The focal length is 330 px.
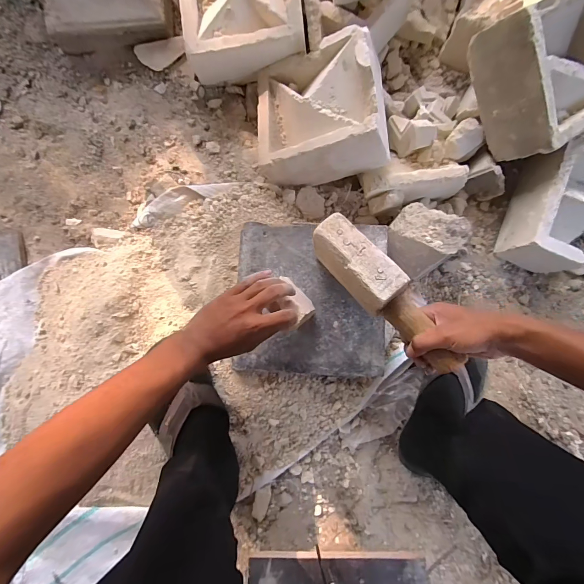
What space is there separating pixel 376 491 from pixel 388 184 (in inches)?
21.16

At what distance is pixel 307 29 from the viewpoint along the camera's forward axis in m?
0.587

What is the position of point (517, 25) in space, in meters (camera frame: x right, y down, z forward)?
(0.311, -0.368, 0.454)

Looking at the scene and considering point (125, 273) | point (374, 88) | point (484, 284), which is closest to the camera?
point (374, 88)

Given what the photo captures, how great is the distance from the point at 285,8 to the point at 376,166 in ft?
0.957

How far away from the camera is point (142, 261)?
0.567m

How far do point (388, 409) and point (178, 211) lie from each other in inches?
20.11

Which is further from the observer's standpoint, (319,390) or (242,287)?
(319,390)

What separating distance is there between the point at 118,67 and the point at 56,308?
47.1 centimetres

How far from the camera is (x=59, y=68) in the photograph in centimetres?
63.1

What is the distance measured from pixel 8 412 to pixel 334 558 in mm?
573

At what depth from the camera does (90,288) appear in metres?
0.567

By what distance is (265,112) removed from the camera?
570 millimetres

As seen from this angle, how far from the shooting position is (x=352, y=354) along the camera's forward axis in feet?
1.717

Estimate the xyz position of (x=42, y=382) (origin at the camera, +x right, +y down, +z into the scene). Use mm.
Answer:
(-419, 152, 554)

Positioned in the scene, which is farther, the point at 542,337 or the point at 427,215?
the point at 427,215

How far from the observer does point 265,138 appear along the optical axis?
0.559m

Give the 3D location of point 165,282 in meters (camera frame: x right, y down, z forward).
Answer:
(-0.210, -0.016, 0.546)

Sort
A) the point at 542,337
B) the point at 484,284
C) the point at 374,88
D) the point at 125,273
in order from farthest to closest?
the point at 484,284, the point at 125,273, the point at 374,88, the point at 542,337

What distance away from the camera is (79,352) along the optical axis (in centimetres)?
54.0

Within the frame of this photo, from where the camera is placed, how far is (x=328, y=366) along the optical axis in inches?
20.57
